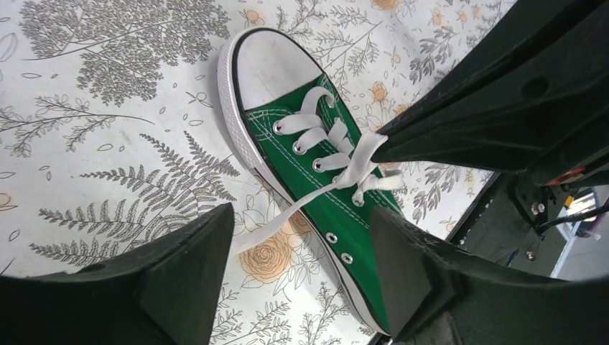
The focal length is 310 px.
Q: Looking down the gripper's axis, how far ahead of the tips is the small green canvas sneaker? In centimetres, please.
A: 6.3
Q: What lateral offset separates the small green canvas sneaker from the gripper's fingertips? In centimetres, please. Positive means left.
A: 0.1
